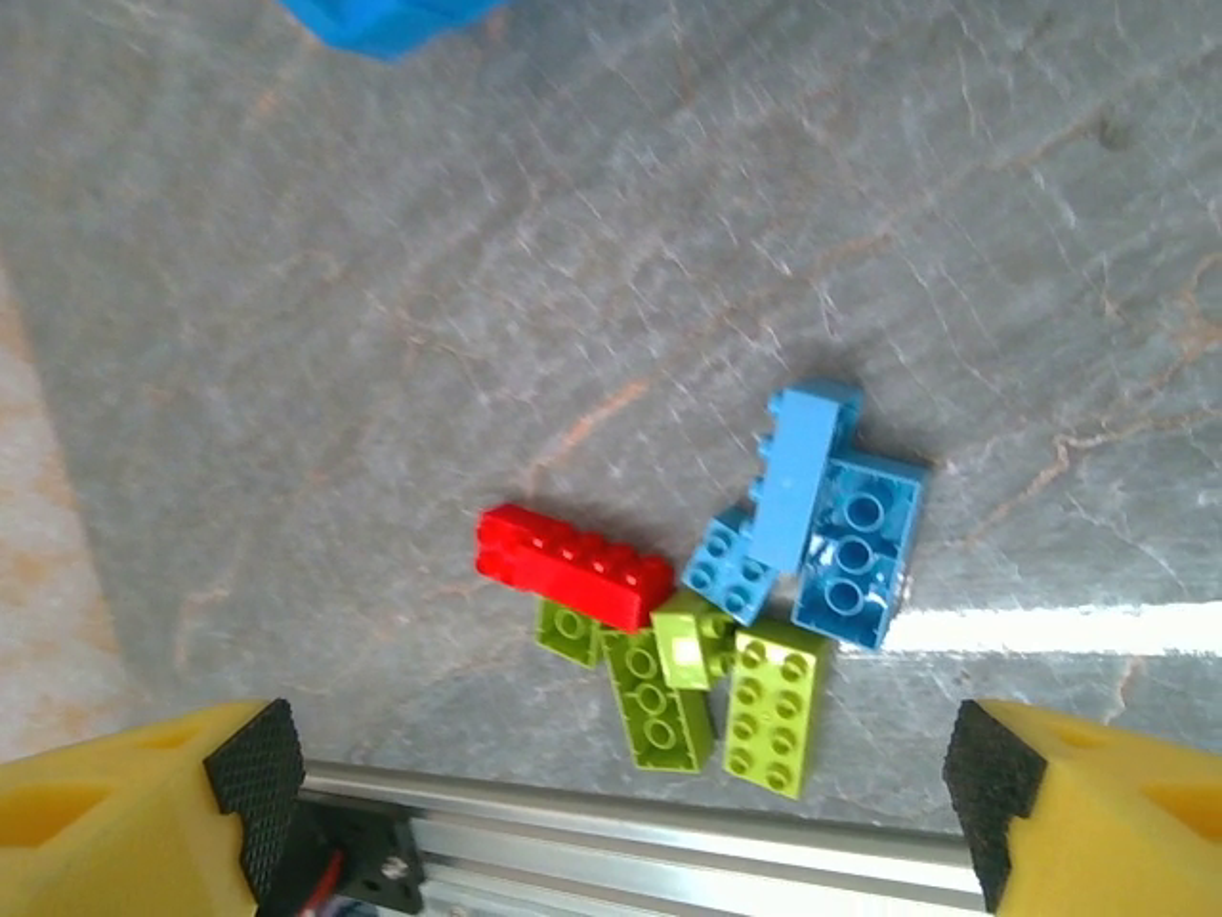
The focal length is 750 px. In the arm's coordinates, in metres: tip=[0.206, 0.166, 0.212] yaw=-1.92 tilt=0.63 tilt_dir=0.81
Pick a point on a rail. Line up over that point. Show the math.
Rail: pixel (669, 841)
Going straight down, the gripper lands at: (943, 449)
Gap right in the picture ≈ -0.103 m
Gap up in the picture ≈ -0.200 m
Picture right, in the arm's axes = (cos(yaw), sin(yaw)) = (cos(-1.92), sin(-1.92)) = (-0.342, -0.940)
Picture up, in the arm's axes = (-sin(yaw), cos(yaw)) = (0.940, -0.342)
Move = gap right · picture right + gap up · picture up = -0.103 · (-0.342, -0.940) + (-0.200) · (0.940, -0.342) = (-0.153, 0.165) m
Goal = tip + move = (0.206, 0.166) + (-0.153, 0.165) = (0.053, 0.331) m
Length of the move = √((-0.153)² + 0.165²) = 0.225 m
Already lined up (within 0.02 m)? 0.225 ≥ 0.02, so no
